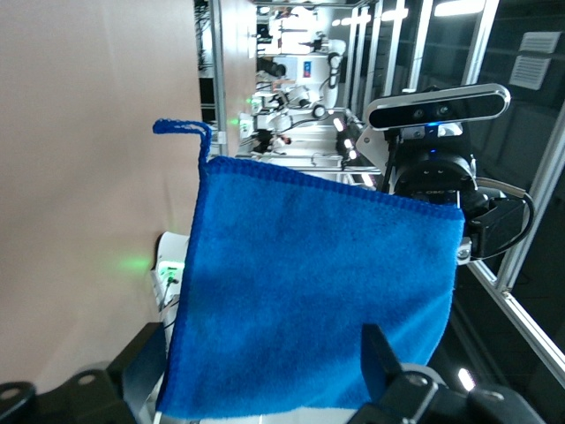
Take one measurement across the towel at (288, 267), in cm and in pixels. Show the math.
Real size ≈ 13.2 cm
Opposite edges: (185, 269), (456, 265)
Apparent size = √((456 - 185)² + (269 - 265)²) = 271 px
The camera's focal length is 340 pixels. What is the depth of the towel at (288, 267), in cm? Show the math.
Distance = focal length × real size / apparent size = 340 × 13.2 / 271 = 16.6 cm
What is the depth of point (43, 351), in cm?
53.8
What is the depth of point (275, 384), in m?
0.16
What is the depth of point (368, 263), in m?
0.17
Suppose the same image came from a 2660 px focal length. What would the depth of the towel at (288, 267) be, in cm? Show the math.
Distance = focal length × real size / apparent size = 2660 × 13.2 / 271 = 129.6 cm
